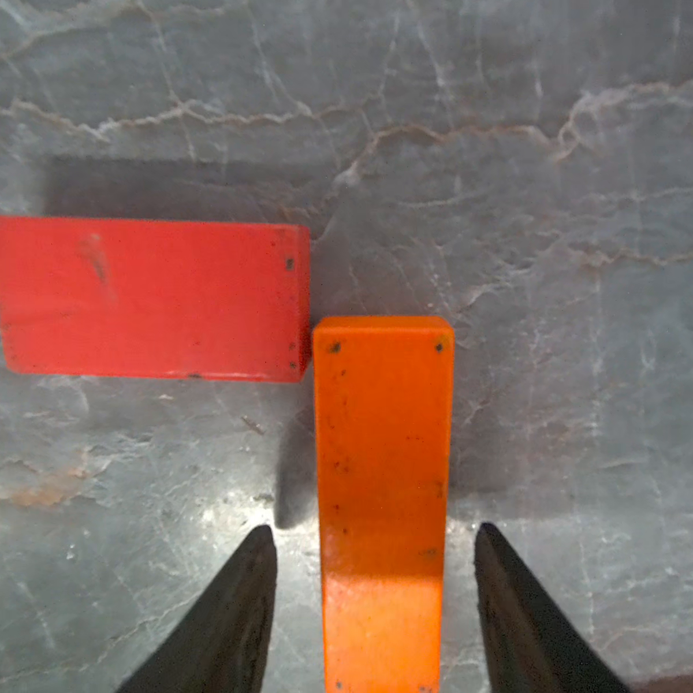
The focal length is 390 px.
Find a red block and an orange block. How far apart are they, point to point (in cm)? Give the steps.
Red block: pixel (122, 297), depth ≈ 7.8 cm
Orange block: pixel (383, 559), depth ≈ 8.1 cm
Gap in the image plane ≈ 7.3 cm
Depth gap = 8.1 - 7.8 = 0.3 cm
Distance = sqrt(gap in the image plane^2 + depth gap^2) = sqrt(7.3^2 + 0.3^2) = 7.3 cm
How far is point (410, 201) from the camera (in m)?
0.087
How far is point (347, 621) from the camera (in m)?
0.084
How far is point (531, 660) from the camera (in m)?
0.063
